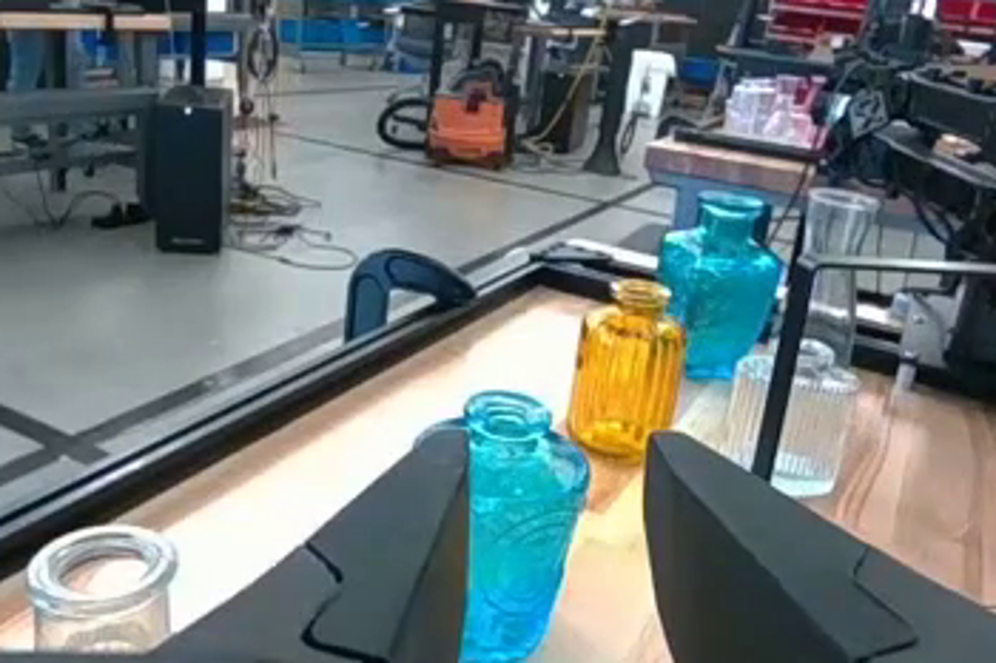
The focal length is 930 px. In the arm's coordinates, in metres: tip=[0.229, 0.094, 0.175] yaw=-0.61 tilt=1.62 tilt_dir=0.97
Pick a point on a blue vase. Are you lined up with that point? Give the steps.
Blue vase: pixel (527, 465)
Going straight down, the gripper lands: below the image
Gap right in the image ≈ 0.013 m
Gap up in the image ≈ 0.209 m
Image right, in the arm's axes = (cos(yaw), sin(yaw)) = (cos(-0.61), sin(-0.61)) = (0.820, -0.573)
Image up, in the arm's axes = (-sin(yaw), cos(yaw)) = (0.573, 0.820)
Move = gap right * image right + gap up * image up = 0.013 * (0.820, -0.573) + 0.209 * (0.573, 0.820) = (0.130, 0.164) m
Goal = tip + move = (0.229, 0.094) + (0.130, 0.164) = (0.359, 0.258) m
Length of the move = sqrt(0.130^2 + 0.164^2) = 0.209 m
Lined up (within 0.02 m)? 0.209 >= 0.02, so no
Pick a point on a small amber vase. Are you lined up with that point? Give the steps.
Small amber vase: pixel (630, 357)
Going straight down, the gripper lands: below the image
Gap right in the image ≈ 0.079 m
Gap up in the image ≈ 0.388 m
Image right, in the arm's axes = (cos(yaw), sin(yaw)) = (cos(-0.61), sin(-0.61)) = (0.820, -0.573)
Image up, in the arm's axes = (-sin(yaw), cos(yaw)) = (0.573, 0.820)
Move = gap right * image right + gap up * image up = 0.079 * (0.820, -0.573) + 0.388 * (0.573, 0.820) = (0.287, 0.273) m
Goal = tip + move = (0.229, 0.094) + (0.287, 0.273) = (0.516, 0.367) m
Length of the move = sqrt(0.287^2 + 0.273^2) = 0.396 m
Lined up (within 0.02 m)? 0.396 >= 0.02, so no
